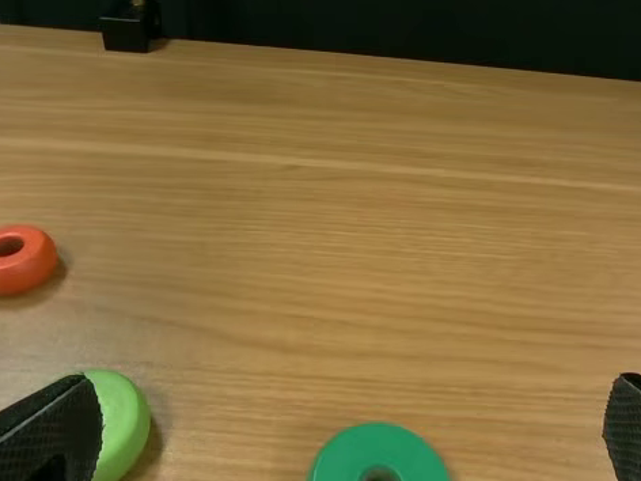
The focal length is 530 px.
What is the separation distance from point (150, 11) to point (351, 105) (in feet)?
0.846

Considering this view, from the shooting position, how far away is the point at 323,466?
0.210m

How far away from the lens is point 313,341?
282 millimetres

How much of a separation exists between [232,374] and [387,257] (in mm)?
123

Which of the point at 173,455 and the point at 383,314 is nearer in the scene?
the point at 173,455

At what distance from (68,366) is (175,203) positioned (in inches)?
5.34

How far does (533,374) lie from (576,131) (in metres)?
0.301

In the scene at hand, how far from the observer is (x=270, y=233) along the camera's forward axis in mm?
347

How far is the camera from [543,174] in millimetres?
420

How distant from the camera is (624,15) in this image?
0.600 meters

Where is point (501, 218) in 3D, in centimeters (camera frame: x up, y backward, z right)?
(1.6, -37.2, 13.0)

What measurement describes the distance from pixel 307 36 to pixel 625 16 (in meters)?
0.392

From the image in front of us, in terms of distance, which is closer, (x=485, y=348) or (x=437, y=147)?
(x=485, y=348)

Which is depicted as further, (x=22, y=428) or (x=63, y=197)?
(x=63, y=197)

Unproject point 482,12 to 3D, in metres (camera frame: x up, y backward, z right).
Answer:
(0.280, -0.622, 0.199)

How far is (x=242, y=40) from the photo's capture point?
68.5 centimetres

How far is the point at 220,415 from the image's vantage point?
0.816 feet

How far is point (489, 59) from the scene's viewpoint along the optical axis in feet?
2.149

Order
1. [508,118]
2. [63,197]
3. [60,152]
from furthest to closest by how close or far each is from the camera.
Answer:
[508,118]
[60,152]
[63,197]

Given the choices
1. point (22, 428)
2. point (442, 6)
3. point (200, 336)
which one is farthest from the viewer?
point (442, 6)

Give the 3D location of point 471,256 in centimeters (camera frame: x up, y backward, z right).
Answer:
(-1.0, -34.0, 9.9)

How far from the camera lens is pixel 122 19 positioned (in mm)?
538
